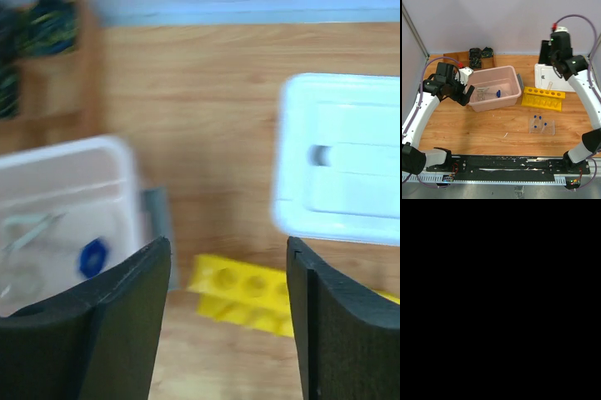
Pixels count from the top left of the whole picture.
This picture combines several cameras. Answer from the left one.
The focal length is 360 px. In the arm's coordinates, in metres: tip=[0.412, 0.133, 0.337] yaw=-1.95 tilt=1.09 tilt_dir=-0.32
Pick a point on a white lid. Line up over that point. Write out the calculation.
White lid: pixel (397, 163)
Spot straight below the gripper: (261, 264)
Offset right in the image ≈ 0.171 m
Offset up in the image ≈ 0.131 m
Image right, in the arm's axes = (cos(yaw), sin(yaw)) = (cos(-1.95), sin(-1.95)) = (-0.370, -0.929)
Image up, in the arm's axes = (-sin(yaw), cos(yaw)) = (0.929, -0.370)
Move = offset right · image right + offset up · image up = 0.171 · (-0.370, -0.929) + 0.131 · (0.929, -0.370) = (0.058, -0.207) m
New position = tip + move = (0.412, 0.133) + (0.058, -0.207) = (0.470, -0.074) m
Length of the move = √(0.058² + (-0.207)²) = 0.215 m
Lined up already (within 0.02 m)? 0.215 ≥ 0.02, so no
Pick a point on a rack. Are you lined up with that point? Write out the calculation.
Rack: pixel (242, 292)
Spot straight below the gripper: (261, 264)
Offset right in the image ≈ -0.019 m
Offset up in the image ≈ -0.028 m
Image right, in the arm's axes = (cos(yaw), sin(yaw)) = (cos(-1.95), sin(-1.95)) = (-0.370, -0.929)
Image up, in the arm's axes = (-sin(yaw), cos(yaw)) = (0.929, -0.370)
Move = offset right · image right + offset up · image up = -0.019 · (-0.370, -0.929) + (-0.028) · (0.929, -0.370) = (-0.019, 0.028) m
New position = tip + move = (0.412, 0.133) + (-0.019, 0.028) = (0.393, 0.161) m
Length of the move = √((-0.019)² + 0.028²) = 0.034 m
Lined up (within 0.02 m)? 0.034 ≥ 0.02, so no
